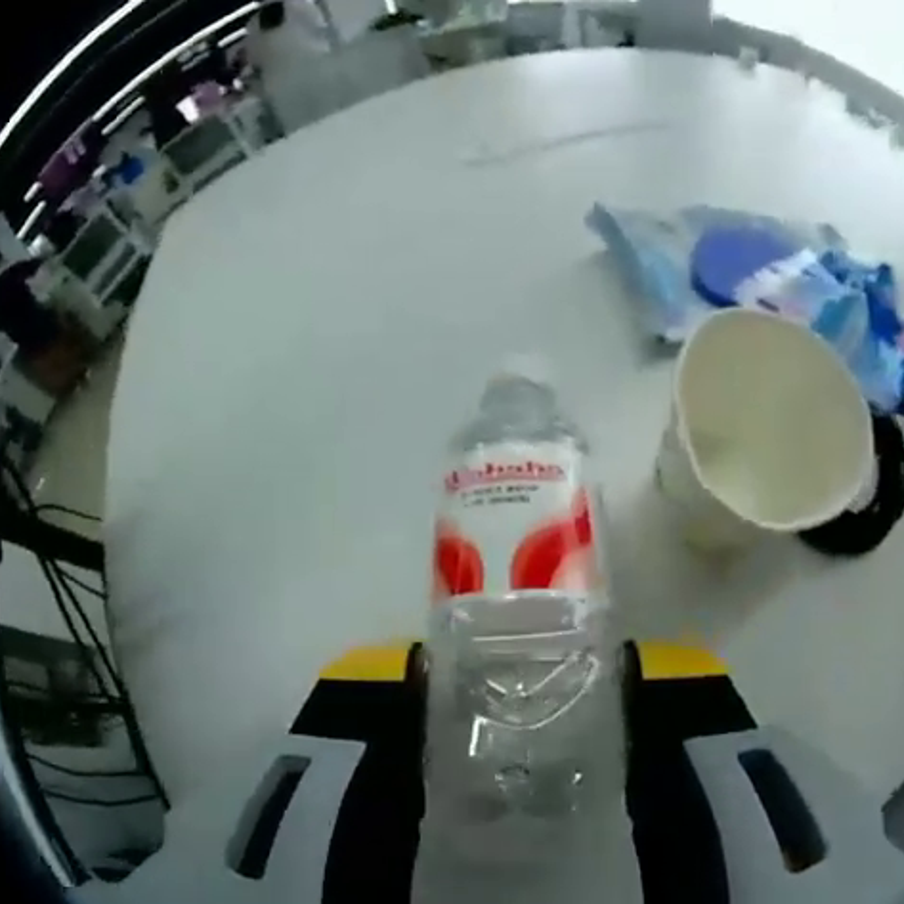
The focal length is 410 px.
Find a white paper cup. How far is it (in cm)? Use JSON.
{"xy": [767, 438], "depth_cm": 13.8}
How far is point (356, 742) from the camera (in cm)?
6.4
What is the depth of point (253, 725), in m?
0.15
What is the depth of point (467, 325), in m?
0.22
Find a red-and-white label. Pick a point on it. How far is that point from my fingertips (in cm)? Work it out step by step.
Where the fingertips would meet: pixel (500, 627), depth: about 12.4 cm
Red-and-white label: pixel (516, 520), depth: about 10.2 cm
Forward = object depth - fingertip depth = 10.2 - 12.4 = -2.2 cm
Right of the fingertips: about 0.5 cm
Down from the fingertips: about -3.8 cm
Total distance = sqrt(forward^2 + right^2 + down^2) = sqrt((-2.2)^2 + 0.5^2 + (-3.8)^2) = 4.4 cm
